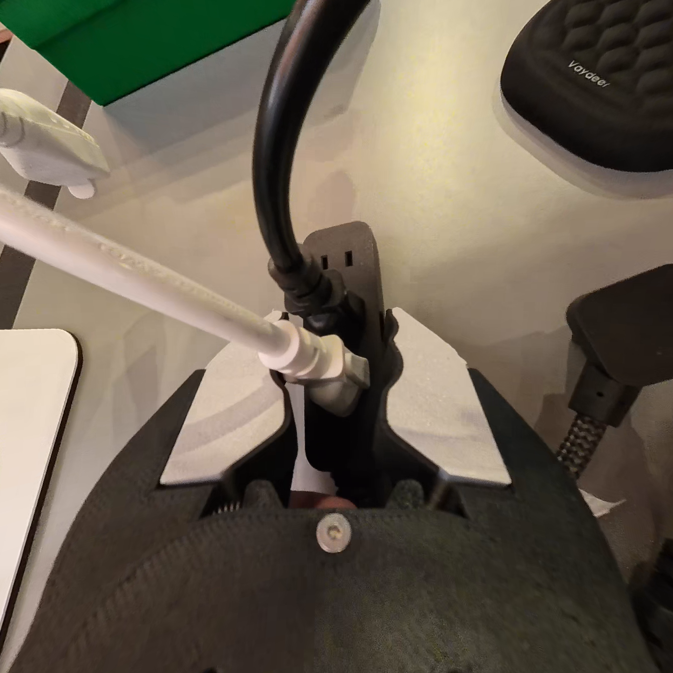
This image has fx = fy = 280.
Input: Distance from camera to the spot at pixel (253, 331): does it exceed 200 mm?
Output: No.
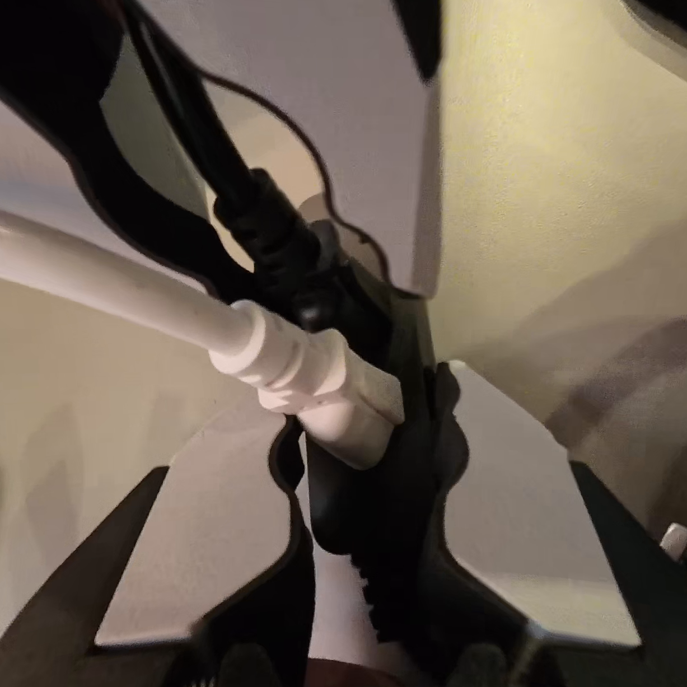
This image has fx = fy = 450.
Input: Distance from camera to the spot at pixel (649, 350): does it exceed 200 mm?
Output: No.
